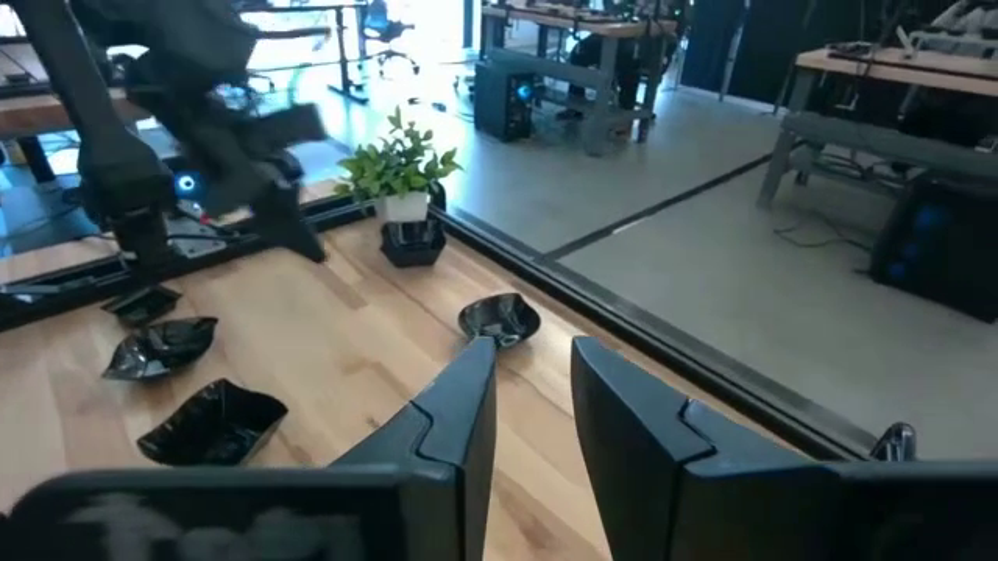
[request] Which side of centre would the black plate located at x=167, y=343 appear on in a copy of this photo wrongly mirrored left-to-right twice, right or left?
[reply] Left
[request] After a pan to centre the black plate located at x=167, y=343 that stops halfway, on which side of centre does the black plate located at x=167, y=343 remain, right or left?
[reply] Left
